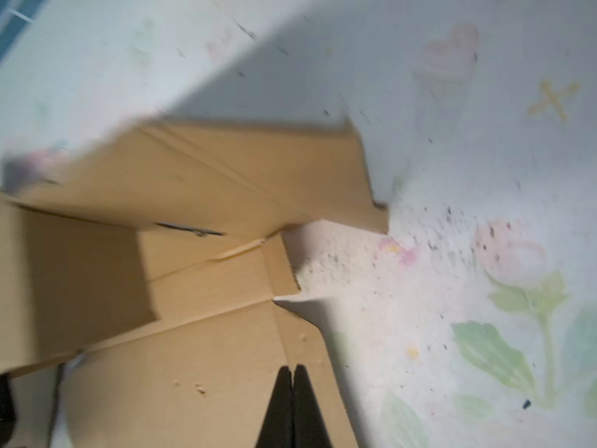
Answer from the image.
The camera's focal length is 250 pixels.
Query: what depth is point column 528, row 159 at
Answer in millimeters. Answer in a sentence.
Result: Point column 528, row 159 sits about 165mm away.
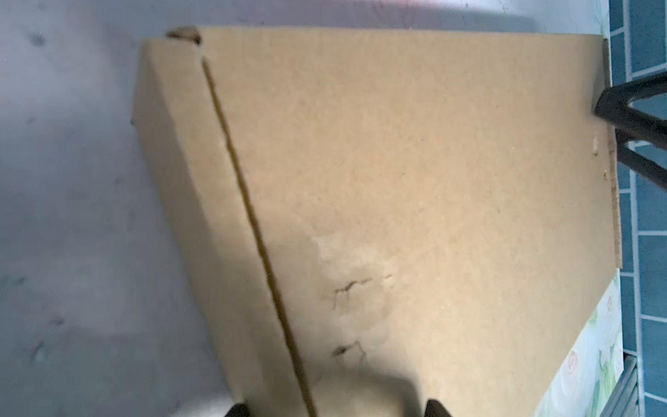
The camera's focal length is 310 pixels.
Query: what depth is point column 209, row 353 at
Answer in millimeters. Answer in a sentence.
Result: Point column 209, row 353 sits about 106mm away.
